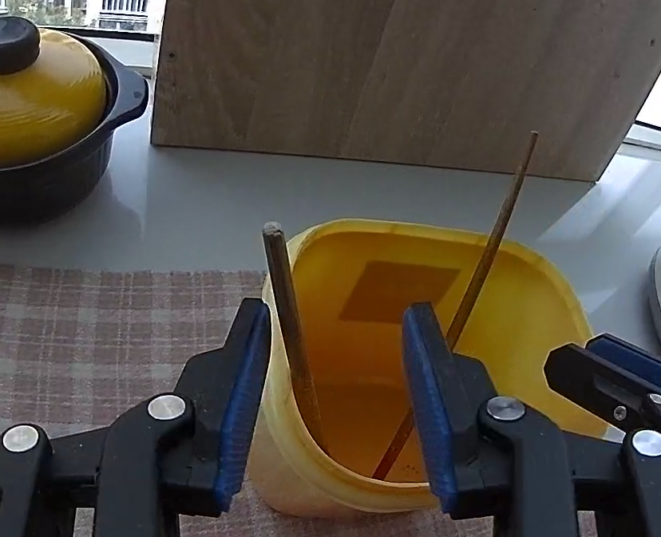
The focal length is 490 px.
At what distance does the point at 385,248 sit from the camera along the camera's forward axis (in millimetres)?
218

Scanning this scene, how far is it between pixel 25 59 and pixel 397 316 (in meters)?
0.274

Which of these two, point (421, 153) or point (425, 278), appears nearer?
point (425, 278)

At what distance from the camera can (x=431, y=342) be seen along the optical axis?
0.336ft

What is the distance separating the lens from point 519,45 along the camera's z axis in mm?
399

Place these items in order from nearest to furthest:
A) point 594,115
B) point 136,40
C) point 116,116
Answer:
point 116,116 < point 136,40 < point 594,115

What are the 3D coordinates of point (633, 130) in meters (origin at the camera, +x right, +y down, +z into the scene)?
(0.529, -0.221, 0.715)

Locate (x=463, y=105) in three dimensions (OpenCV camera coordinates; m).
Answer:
(0.128, -0.153, 0.440)

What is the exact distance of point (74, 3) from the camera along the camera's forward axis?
38.9cm

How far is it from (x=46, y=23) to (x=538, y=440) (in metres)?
0.532

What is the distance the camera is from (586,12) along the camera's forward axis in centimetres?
38.5

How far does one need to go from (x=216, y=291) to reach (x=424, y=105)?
25.3cm

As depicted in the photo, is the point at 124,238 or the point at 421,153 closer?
the point at 124,238

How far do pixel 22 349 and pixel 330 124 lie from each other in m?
0.308

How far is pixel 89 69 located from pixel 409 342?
0.298 m

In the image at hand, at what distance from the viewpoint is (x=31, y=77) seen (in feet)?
0.821

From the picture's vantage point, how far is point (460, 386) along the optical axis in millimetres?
89

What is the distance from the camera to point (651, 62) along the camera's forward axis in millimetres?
452

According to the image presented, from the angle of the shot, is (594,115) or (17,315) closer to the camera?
(17,315)

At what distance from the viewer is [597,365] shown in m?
0.154

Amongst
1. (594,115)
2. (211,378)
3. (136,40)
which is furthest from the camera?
(594,115)

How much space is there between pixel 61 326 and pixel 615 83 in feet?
1.901

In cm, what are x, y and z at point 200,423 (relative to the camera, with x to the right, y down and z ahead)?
(-2.2, 2.7, 8.1)
